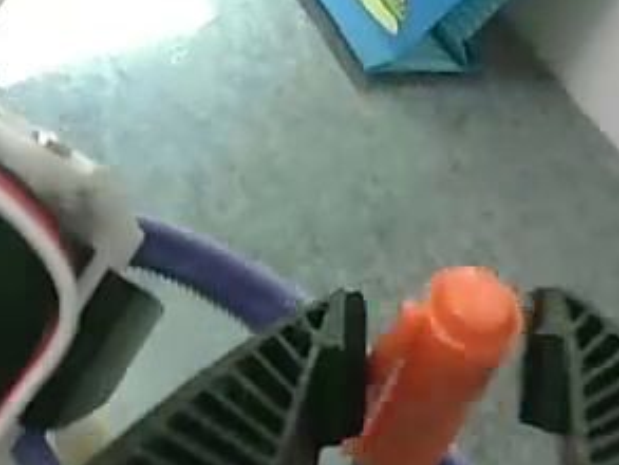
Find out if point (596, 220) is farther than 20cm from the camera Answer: yes
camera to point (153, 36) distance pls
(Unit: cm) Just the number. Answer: 50.8
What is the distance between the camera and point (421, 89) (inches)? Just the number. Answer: 21.1
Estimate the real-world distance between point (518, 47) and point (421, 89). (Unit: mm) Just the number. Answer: 99
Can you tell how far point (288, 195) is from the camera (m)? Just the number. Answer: 0.456
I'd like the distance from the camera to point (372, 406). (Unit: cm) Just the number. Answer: 13.3
